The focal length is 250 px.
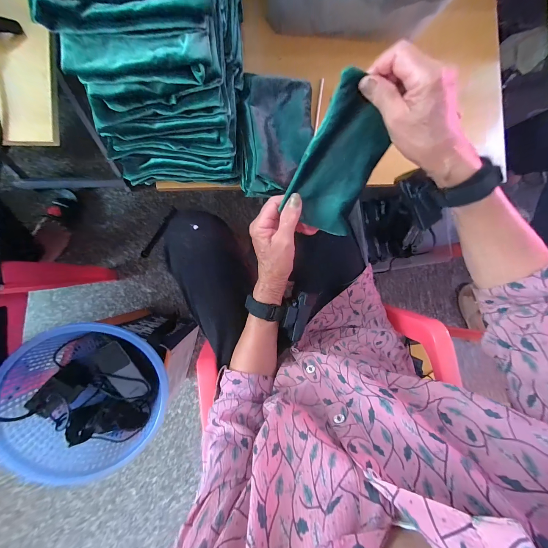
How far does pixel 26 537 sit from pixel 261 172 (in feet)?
4.260

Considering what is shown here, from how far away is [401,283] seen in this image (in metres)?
0.921

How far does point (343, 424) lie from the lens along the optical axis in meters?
0.262

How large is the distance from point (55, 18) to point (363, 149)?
35.3 cm

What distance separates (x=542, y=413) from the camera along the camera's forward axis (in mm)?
208

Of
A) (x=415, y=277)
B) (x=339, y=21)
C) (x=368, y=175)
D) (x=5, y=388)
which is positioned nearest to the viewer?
(x=368, y=175)

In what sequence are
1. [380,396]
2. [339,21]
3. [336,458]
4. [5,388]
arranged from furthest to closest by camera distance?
[5,388]
[339,21]
[380,396]
[336,458]

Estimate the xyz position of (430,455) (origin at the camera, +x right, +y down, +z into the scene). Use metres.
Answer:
(0.125, 0.145, 0.196)

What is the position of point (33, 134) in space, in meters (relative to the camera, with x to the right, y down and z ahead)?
(-0.320, -0.185, 0.328)

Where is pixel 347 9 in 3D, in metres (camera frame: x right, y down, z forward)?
(0.108, -0.390, 0.362)

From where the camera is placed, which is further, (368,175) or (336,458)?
(368,175)

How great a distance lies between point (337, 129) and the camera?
0.972ft

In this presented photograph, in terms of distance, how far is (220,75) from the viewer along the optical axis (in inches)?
10.97

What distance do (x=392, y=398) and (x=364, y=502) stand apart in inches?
3.97

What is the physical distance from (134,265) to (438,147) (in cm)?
86.6

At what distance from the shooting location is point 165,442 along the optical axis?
83.0cm

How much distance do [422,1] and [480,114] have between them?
0.249m

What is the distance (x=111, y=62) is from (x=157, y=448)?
1009mm

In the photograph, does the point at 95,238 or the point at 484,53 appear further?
the point at 95,238

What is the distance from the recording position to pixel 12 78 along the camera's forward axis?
12.78 inches

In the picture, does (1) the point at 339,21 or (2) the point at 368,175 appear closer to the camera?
(2) the point at 368,175

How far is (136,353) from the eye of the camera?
50.4 centimetres

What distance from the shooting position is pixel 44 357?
0.477m
